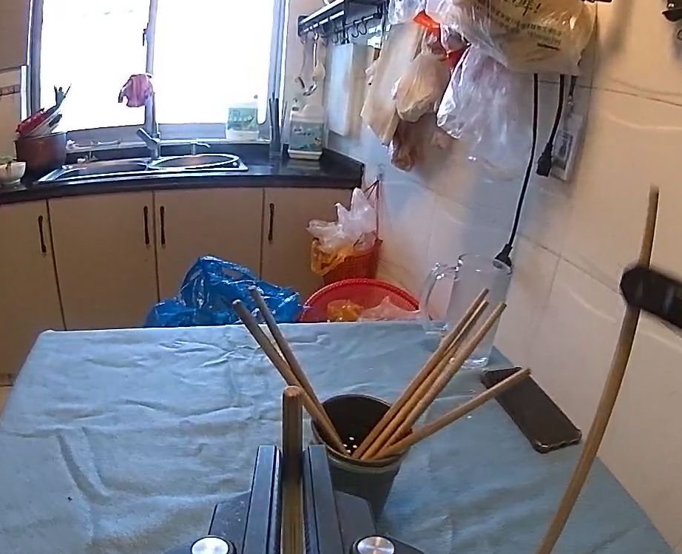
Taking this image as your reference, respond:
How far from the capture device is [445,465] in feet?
1.477

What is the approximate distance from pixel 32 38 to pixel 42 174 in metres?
0.740

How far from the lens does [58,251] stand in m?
1.341

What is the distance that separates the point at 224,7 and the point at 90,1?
627 mm

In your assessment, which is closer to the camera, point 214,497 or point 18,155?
point 214,497

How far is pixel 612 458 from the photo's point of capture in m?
0.590

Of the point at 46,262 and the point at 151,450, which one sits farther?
the point at 46,262

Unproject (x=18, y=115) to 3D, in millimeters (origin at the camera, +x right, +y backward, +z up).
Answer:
(-1366, -1535, 770)

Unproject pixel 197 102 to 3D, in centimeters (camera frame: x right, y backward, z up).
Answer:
(-63.3, -191.1, 82.0)

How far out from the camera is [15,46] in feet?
4.661

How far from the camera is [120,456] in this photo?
389mm

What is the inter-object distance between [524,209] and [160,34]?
5.755 feet

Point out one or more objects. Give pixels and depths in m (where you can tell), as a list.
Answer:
- cup (360, 470): 0.313 m
- chopstick (291, 544)

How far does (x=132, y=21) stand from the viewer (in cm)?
167.8

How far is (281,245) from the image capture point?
5.254ft

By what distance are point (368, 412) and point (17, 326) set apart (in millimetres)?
1576

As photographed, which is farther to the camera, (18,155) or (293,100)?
(293,100)

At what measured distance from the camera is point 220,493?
372 mm
